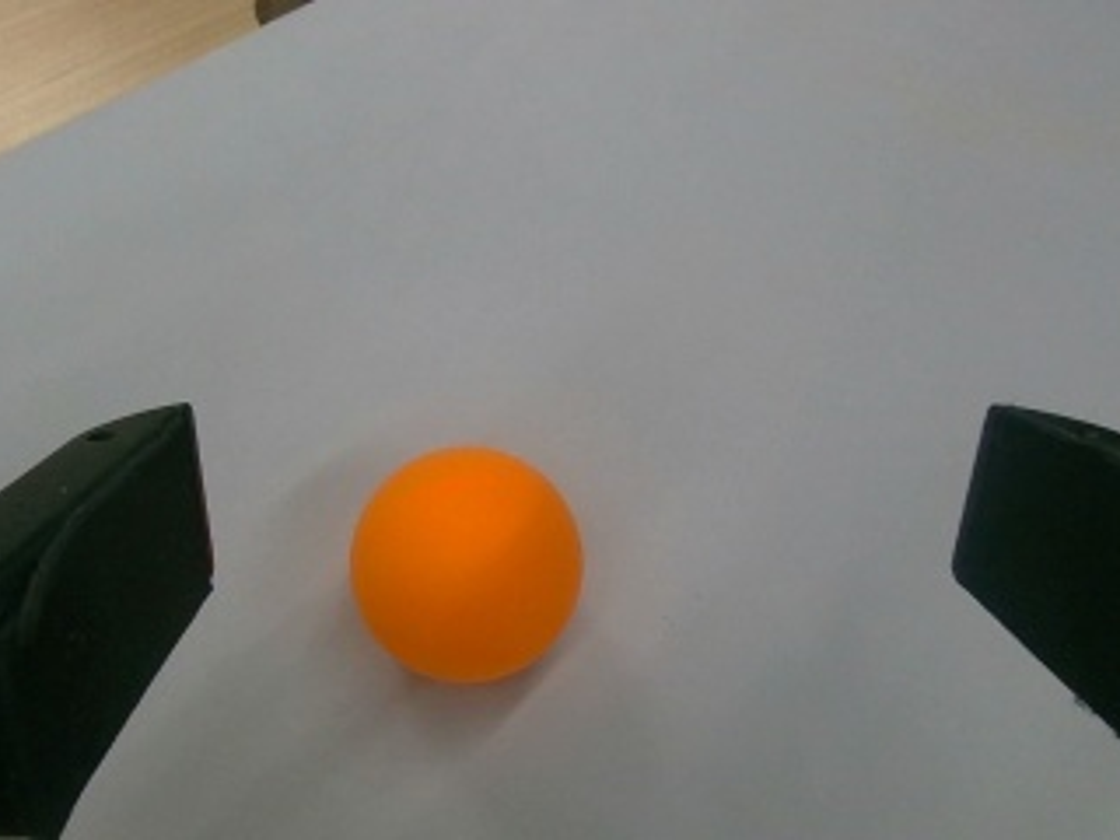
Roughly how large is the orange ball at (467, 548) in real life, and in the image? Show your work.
Real span ≈ 4.0 cm
Edges: (467, 449), (467, 680)
Apparent span = 680 − 449 = 231 px
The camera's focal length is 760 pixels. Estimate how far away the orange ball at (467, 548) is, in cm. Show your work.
Distance = focal length × real span ÷ apparent span = 760 × 4.0 ÷ 231 = 13.2 cm
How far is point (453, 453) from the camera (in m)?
0.134
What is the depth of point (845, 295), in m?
0.201
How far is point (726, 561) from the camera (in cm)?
16.4
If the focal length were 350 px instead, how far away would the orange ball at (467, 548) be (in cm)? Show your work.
Distance = focal length × real span ÷ apparent span = 350 × 4.0 ÷ 231 = 6.1 cm
